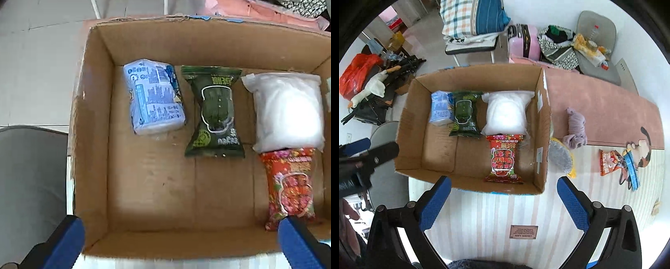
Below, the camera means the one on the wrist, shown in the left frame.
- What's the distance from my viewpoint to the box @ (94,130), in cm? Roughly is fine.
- 27 cm.
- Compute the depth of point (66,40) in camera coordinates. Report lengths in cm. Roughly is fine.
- 112 cm.
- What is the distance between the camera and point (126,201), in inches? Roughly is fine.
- 12 in.
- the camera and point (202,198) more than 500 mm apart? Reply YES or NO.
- NO.
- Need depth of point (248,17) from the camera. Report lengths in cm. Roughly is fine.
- 78 cm.
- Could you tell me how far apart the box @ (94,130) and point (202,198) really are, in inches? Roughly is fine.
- 6 in.
